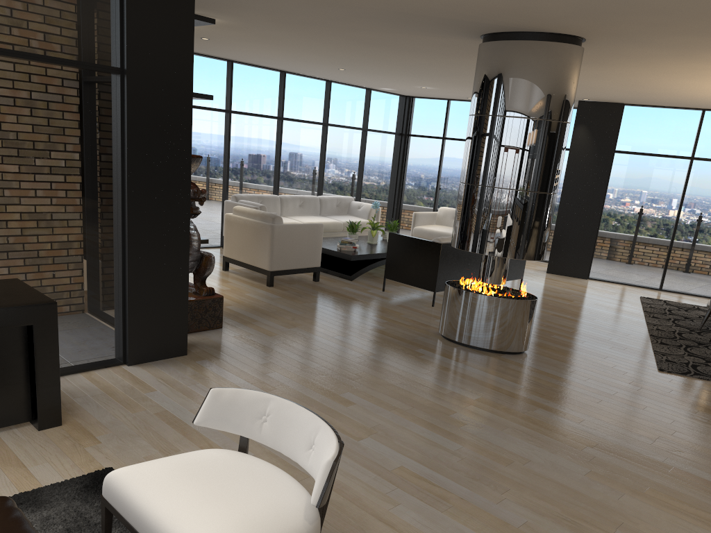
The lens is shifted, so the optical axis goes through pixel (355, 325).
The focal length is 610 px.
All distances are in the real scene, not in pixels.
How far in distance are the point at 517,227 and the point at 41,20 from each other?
3.82 m

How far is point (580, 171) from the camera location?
9.70 m

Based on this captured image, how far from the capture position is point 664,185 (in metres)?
9.39

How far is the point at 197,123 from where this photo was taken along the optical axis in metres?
8.81

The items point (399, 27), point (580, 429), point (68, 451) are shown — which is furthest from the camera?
point (399, 27)

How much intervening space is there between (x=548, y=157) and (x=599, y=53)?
128 cm

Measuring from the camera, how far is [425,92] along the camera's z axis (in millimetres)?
10735

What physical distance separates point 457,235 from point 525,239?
0.63 meters

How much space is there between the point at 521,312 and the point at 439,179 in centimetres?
688

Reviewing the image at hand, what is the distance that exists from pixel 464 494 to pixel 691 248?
26.2ft

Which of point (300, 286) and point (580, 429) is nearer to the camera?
point (580, 429)

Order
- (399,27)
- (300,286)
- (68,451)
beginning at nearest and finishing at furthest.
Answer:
1. (68,451)
2. (399,27)
3. (300,286)

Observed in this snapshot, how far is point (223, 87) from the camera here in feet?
29.4

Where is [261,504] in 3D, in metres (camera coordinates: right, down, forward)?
(-0.34, 0.64, 2.19)

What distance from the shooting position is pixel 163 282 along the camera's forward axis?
14.9 feet

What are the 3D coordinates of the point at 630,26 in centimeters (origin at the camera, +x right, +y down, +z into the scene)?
(200, -217, 445)

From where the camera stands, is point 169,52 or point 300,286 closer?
point 169,52

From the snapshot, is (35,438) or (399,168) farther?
(399,168)

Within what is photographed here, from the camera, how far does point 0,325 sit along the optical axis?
124 inches

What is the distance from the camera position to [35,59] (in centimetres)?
361

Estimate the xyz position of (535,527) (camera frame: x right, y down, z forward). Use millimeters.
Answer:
(888, 996, 3022)

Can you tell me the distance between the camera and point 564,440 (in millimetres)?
4016

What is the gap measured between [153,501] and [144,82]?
9.81ft
